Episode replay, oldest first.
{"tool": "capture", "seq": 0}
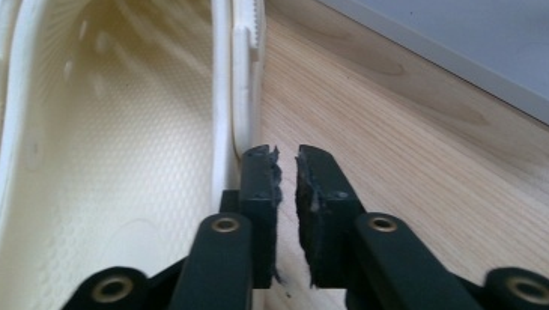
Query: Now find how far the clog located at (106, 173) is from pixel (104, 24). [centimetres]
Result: It's about 10.1 centimeters.
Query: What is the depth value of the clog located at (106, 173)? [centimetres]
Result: Close to 15.5 centimeters.
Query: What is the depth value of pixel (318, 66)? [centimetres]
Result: I'd say 19.7 centimeters.
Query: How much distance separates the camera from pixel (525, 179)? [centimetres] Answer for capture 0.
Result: 15.7 centimeters or so.
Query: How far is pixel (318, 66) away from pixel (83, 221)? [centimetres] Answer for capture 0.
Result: Estimated: 14.8 centimeters.
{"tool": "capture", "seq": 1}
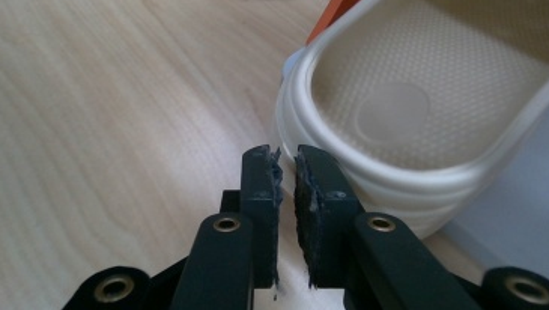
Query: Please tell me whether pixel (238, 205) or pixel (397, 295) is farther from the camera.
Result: Pixel (238, 205) is more distant.
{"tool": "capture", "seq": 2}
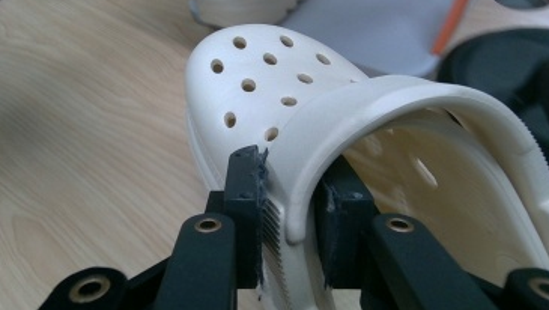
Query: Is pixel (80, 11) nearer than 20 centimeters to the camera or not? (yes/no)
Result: No.
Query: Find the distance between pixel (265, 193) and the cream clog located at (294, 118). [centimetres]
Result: It's about 2.6 centimeters.
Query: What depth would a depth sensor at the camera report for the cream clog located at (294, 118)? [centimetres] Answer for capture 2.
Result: 10.1 centimeters, roughly.
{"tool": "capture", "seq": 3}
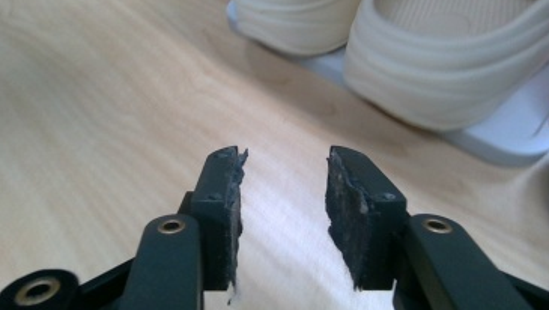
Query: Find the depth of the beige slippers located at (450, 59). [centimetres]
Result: Maybe 14.6 centimeters.
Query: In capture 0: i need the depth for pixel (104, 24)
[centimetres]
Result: Somewhere near 19.6 centimeters.
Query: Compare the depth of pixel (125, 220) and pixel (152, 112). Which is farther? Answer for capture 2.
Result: Pixel (152, 112) is the farther one.
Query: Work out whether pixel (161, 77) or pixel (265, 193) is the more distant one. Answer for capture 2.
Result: Pixel (161, 77).
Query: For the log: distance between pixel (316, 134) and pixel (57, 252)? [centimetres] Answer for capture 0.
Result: About 12.7 centimeters, straight-line.
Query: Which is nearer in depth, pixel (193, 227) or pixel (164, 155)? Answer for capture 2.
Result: That would be pixel (193, 227).
